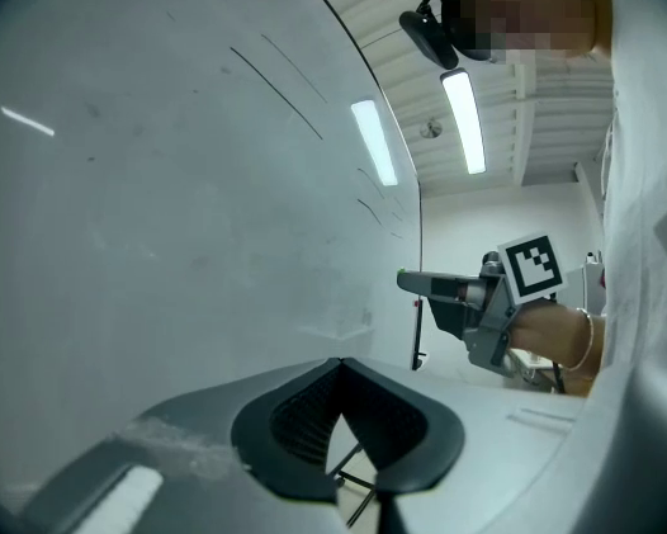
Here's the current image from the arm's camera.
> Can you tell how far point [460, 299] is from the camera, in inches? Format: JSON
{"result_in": 7.4}
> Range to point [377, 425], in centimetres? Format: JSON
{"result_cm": 7.1}
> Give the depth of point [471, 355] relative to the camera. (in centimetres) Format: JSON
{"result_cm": 18.1}
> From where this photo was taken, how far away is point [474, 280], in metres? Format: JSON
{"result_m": 0.178}
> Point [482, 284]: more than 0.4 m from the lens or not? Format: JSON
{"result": false}
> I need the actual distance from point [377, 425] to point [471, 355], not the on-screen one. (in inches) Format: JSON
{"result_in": 7.0}
